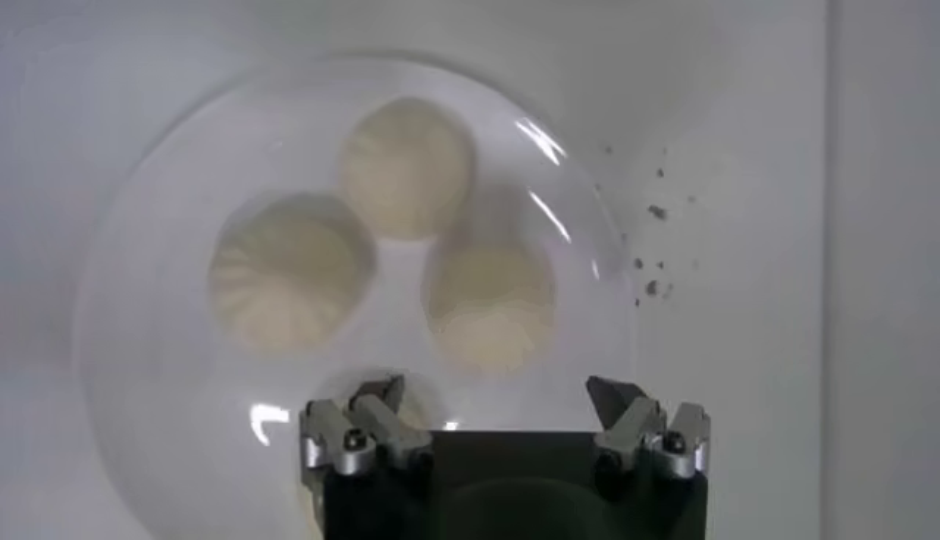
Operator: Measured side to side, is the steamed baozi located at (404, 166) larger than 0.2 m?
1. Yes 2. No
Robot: 2. No
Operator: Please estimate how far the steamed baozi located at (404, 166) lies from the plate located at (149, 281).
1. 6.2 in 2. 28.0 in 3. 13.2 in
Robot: 1. 6.2 in
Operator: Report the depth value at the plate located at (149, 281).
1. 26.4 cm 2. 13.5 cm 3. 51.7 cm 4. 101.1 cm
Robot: 1. 26.4 cm
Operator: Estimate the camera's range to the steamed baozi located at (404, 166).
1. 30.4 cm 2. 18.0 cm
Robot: 1. 30.4 cm
